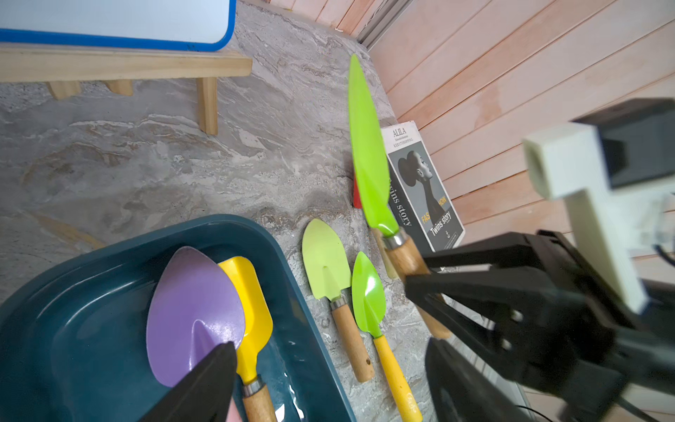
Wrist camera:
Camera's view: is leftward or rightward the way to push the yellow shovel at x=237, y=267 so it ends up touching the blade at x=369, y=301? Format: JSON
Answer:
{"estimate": "rightward"}
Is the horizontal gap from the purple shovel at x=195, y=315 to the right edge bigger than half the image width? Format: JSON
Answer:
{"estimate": "yes"}
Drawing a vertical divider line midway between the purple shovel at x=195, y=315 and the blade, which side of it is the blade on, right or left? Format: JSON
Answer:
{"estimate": "right"}
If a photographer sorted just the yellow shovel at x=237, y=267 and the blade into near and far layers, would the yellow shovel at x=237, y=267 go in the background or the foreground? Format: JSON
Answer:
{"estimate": "the foreground"}
